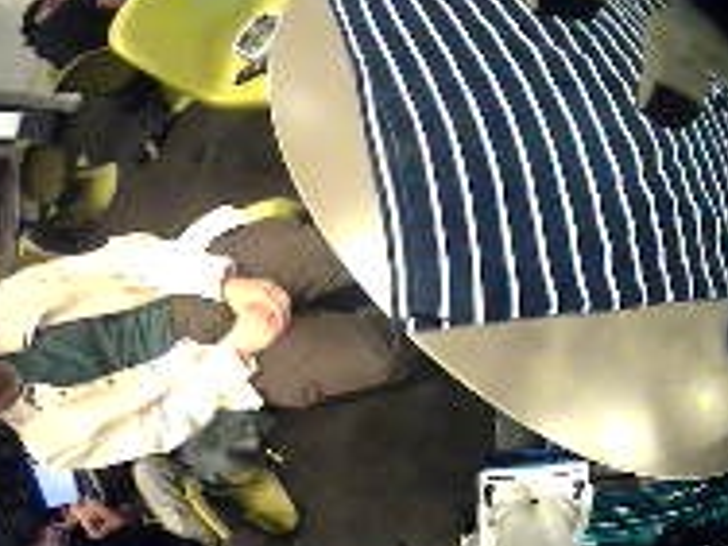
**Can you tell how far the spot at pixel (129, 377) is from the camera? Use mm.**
approximately 456mm

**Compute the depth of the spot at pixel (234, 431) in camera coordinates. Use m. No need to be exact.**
approximately 0.96m

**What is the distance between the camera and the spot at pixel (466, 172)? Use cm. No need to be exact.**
approximately 25cm

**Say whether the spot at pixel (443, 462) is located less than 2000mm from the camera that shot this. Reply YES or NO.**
YES

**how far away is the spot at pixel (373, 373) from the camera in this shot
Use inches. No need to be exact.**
approximately 19in

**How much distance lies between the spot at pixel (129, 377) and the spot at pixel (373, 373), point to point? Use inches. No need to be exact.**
approximately 20in

